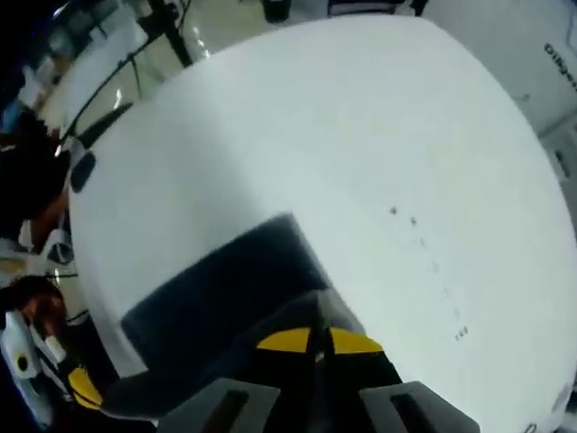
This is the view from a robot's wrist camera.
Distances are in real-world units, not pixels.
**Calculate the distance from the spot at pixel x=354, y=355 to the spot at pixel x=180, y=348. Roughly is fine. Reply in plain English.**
Going straight from the spot at pixel x=354, y=355 to the spot at pixel x=180, y=348 covers 29 cm.

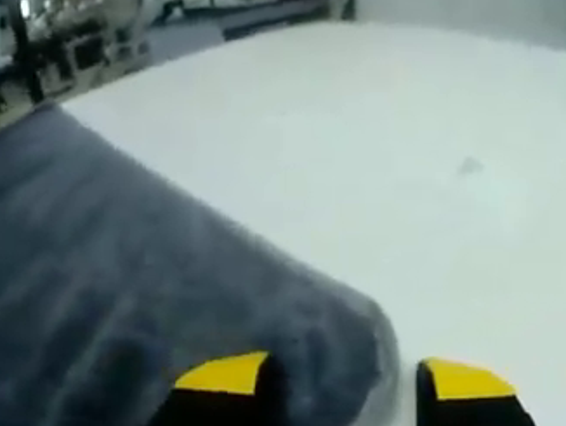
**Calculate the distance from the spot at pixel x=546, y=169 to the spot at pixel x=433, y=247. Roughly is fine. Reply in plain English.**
Going straight from the spot at pixel x=546, y=169 to the spot at pixel x=433, y=247 covers 12 cm.

